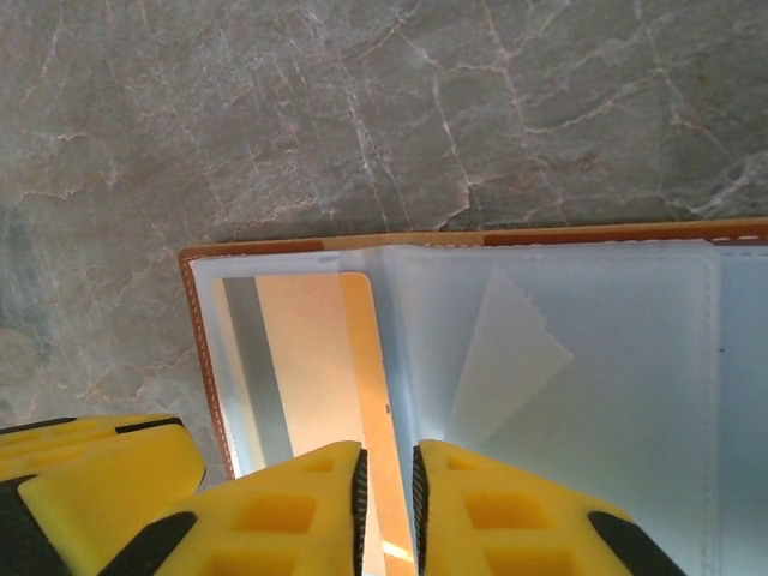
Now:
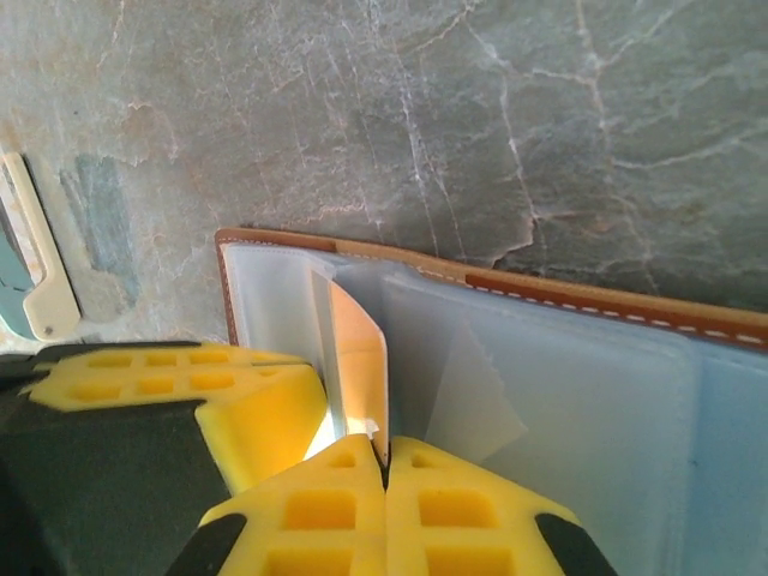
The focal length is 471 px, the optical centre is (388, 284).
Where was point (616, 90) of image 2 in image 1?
[522, 74]
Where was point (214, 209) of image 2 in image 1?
[159, 228]
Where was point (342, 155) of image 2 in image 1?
[294, 156]
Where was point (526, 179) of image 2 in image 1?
[459, 153]
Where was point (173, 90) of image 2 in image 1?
[113, 117]
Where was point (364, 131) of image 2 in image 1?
[314, 132]
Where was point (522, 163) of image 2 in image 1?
[455, 141]
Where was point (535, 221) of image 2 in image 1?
[470, 187]
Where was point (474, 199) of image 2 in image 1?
[417, 177]
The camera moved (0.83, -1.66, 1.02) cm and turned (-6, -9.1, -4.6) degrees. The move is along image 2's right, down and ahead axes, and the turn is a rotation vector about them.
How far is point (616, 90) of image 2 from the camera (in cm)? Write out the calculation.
Same point in image 1: (522, 74)
Lens distortion: small
Without the rotation = (522, 74) rotated by (6, 9.1, 4.6) degrees = (639, 11)
Parallax in y = 11 - 90 = -79 px
Pixels from centre = 11 - 284 = -273 px
Depth = (focal length * move down - pixels from centre * move ahead) / parallax = (471 * (-1.66) - (-273) * 1.02) / (-79) = (-781.86 - (-278.46)) / (-79) = -503.4 / (-79) = 6.4 cm
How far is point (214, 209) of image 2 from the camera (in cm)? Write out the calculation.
Same point in image 1: (159, 228)
Lens distortion: small
Without the rotation = (159, 228) rotated by (6, 9.1, 4.6) degrees = (249, 167)
Parallax in y = 167 - 209 = -42 px
Pixels from centre = 167 - 284 = -117 px
Depth = (focal length * move down - pixels from centre * move ahead) / parallax = (471 * (-1.66) - (-117) * 1.02) / (-42) = (-781.86 - (-119.34)) / (-42) = -662.52 / (-42) = 15.8 cm
